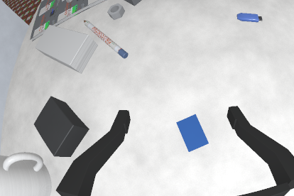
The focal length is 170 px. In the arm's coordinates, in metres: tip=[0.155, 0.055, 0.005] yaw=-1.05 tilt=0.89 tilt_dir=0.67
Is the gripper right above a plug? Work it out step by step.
Plug: at (249, 17)
Where the gripper would land, going straight down: (185, 122)
Error right in the picture ≈ 0.107 m
Error up in the picture ≈ 0.140 m
Picture right, in the arm's axes = (cos(yaw), sin(yaw)) = (cos(-1.05), sin(-1.05)) = (0.498, -0.867)
Picture up, in the arm's axes = (-sin(yaw), cos(yaw)) = (0.867, 0.498)
Move = error right * picture right + error up * picture up = 0.107 * (0.498, -0.867) + 0.140 * (0.867, 0.498) = (0.175, -0.023) m
Goal = tip + move = (0.155, 0.055) + (0.175, -0.023) = (0.330, 0.032) m
Length of the move = sqrt(0.175^2 + (-0.023)^2) = 0.177 m
Lined up (within 0.02 m)? 0.177 >= 0.02, so no
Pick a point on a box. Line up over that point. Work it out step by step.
Box: at (60, 128)
Where the gripper would land, going straight down: (185, 122)
Error right in the picture ≈ -0.153 m
Error up in the picture ≈ -0.013 m
Picture right, in the arm's axes = (cos(yaw), sin(yaw)) = (cos(-1.05), sin(-1.05)) = (0.498, -0.867)
Picture up, in the arm's axes = (-sin(yaw), cos(yaw)) = (0.867, 0.498)
Move = error right * picture right + error up * picture up = -0.153 * (0.498, -0.867) + (-0.013) * (0.867, 0.498) = (-0.087, 0.126) m
Goal = tip + move = (0.155, 0.055) + (-0.087, 0.126) = (0.068, 0.181) m
Length of the move = sqrt((-0.087)^2 + 0.126^2) = 0.153 m
Lined up before the move (within 0.02 m)? 0.153 >= 0.02, so no
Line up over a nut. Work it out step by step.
Nut: at (118, 13)
Where the gripper would land, going straight down: (185, 122)
Error right in the picture ≈ -0.101 m
Error up in the picture ≈ 0.180 m
Picture right, in the arm's axes = (cos(yaw), sin(yaw)) = (cos(-1.05), sin(-1.05)) = (0.498, -0.867)
Picture up, in the arm's axes = (-sin(yaw), cos(yaw)) = (0.867, 0.498)
Move = error right * picture right + error up * picture up = -0.101 * (0.498, -0.867) + 0.180 * (0.867, 0.498) = (0.106, 0.177) m
Goal = tip + move = (0.155, 0.055) + (0.106, 0.177) = (0.261, 0.232) m
Length of the move = sqrt(0.106^2 + 0.177^2) = 0.206 m
Lined up before the move (within 0.02 m)? 0.206 >= 0.02, so no
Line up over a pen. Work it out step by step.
Pen: at (106, 40)
Where the gripper would land, going straight down: (185, 122)
Error right in the picture ≈ -0.114 m
Error up in the picture ≈ 0.127 m
Picture right, in the arm's axes = (cos(yaw), sin(yaw)) = (cos(-1.05), sin(-1.05)) = (0.498, -0.867)
Picture up, in the arm's axes = (-sin(yaw), cos(yaw)) = (0.867, 0.498)
Move = error right * picture right + error up * picture up = -0.114 * (0.498, -0.867) + 0.127 * (0.867, 0.498) = (0.053, 0.162) m
Goal = tip + move = (0.155, 0.055) + (0.053, 0.162) = (0.208, 0.217) m
Length of the move = sqrt(0.053^2 + 0.162^2) = 0.170 m
Lined up before the move (within 0.02 m)? 0.170 >= 0.02, so no
